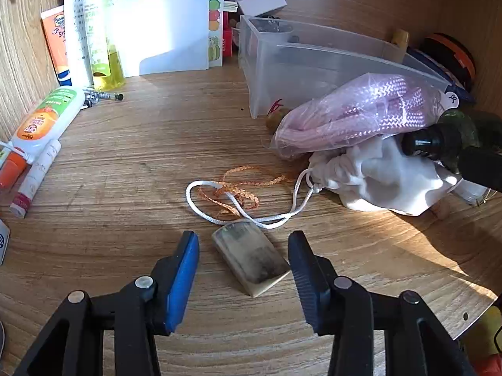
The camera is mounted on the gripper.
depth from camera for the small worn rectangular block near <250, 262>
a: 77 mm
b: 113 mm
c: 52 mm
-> b
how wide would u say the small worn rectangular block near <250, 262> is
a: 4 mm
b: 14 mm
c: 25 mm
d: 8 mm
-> c
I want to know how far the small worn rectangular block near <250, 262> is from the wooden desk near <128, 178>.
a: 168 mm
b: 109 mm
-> b
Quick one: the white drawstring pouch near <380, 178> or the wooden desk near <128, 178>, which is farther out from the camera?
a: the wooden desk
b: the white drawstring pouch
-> a
